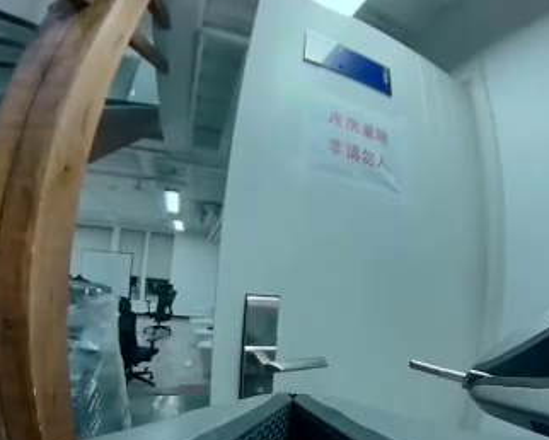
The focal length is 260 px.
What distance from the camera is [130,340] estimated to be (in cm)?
238.2

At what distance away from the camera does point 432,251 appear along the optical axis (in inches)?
25.32

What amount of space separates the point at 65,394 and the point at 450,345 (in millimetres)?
970

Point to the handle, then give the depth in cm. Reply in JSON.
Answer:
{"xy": [282, 367], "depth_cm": 44.3}

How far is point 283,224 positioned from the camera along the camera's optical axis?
1.779ft

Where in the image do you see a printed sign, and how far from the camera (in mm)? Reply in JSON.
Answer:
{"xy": [357, 142], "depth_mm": 642}

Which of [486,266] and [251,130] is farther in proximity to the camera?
[486,266]

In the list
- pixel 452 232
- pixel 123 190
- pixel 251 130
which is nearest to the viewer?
pixel 251 130

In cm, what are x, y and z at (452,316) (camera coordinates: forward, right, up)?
(62.4, 52.7, -26.6)

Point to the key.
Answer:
[440,372]

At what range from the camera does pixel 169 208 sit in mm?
3744

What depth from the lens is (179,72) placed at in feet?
4.730

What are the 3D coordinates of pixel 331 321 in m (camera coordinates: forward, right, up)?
(0.521, 0.125, -0.219)

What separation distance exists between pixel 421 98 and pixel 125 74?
231.3 centimetres

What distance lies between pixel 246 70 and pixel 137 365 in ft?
10.208

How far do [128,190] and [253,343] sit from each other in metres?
3.671

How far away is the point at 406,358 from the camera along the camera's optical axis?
554mm

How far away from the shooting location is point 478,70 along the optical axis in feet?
2.712

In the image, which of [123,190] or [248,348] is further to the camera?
[123,190]

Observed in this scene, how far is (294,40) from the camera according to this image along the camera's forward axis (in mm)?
662
